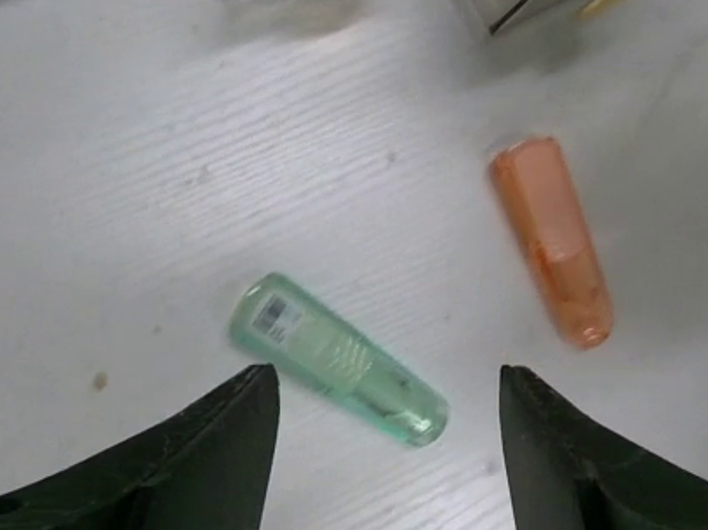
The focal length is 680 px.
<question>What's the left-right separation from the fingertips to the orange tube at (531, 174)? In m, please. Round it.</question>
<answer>right 0.05</answer>
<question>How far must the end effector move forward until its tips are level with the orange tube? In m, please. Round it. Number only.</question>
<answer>0.12</answer>
